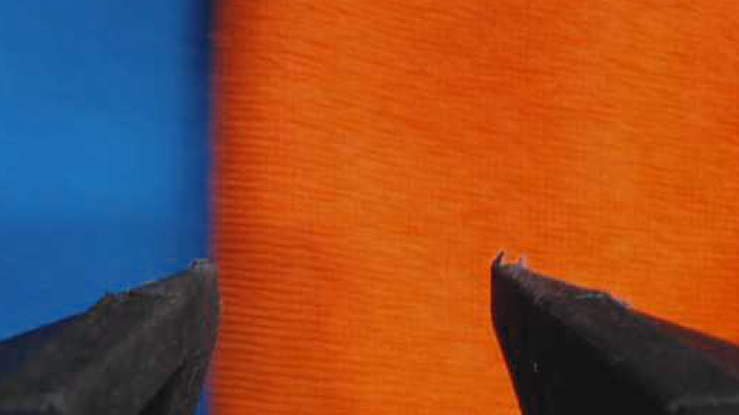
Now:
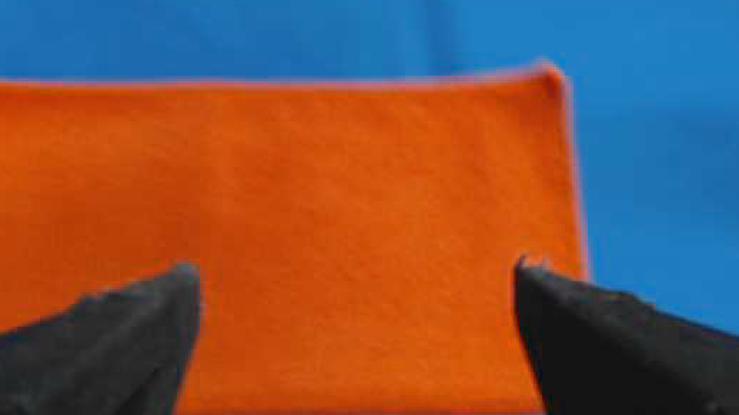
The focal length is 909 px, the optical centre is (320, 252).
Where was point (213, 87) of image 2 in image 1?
out of view
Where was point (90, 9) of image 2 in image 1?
out of view
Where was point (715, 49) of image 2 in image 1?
out of view
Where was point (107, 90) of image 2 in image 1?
out of view
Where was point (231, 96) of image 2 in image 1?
out of view
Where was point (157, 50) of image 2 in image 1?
out of view
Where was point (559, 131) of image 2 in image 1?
out of view
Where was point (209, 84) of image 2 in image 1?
out of view
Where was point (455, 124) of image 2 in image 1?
out of view
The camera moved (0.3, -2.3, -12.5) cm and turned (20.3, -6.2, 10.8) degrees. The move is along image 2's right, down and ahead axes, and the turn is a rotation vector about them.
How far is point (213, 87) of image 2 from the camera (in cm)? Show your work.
In image 1: out of view, so can't triangulate
Depth by eye ≈ 39.2 cm
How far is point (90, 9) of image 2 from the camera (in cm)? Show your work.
In image 1: out of view, so can't triangulate
Depth by eye ≈ 41.9 cm
